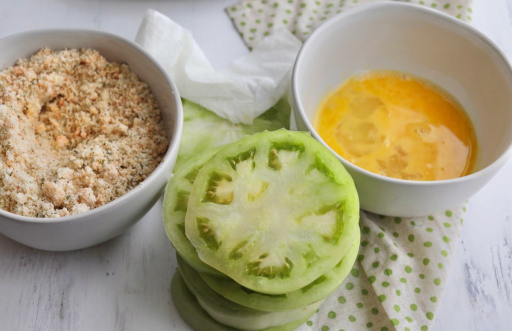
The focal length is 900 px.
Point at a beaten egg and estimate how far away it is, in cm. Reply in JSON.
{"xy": [399, 127], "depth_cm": 49.6}
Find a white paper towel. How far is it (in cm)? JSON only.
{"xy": [224, 84], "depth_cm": 51.7}
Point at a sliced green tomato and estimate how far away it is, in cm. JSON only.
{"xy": [272, 210], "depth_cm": 40.7}
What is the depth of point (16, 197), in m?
0.428
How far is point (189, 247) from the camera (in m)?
0.414
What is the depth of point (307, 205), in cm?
40.9
